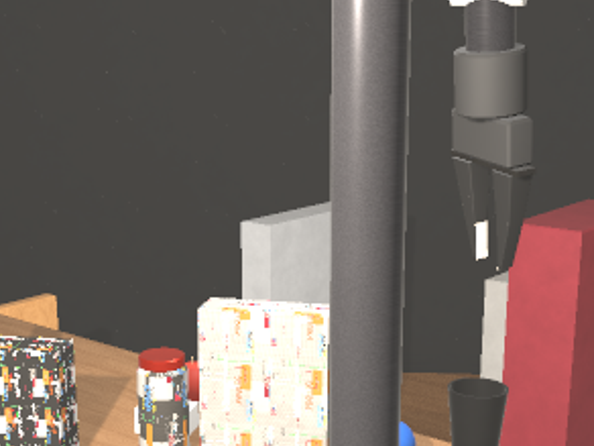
front-most of the box @ x=265, y=385, point x=371, y=176	point x=371, y=176
true distance point x=499, y=398 to the box @ x=265, y=385	0.29 m
point x=499, y=398 to point x=499, y=113 depth separation	0.28 m
depth to point x=259, y=426	1.31 m
point x=499, y=113 distance from point x=259, y=426	0.53 m
range to point x=452, y=385	1.34 m
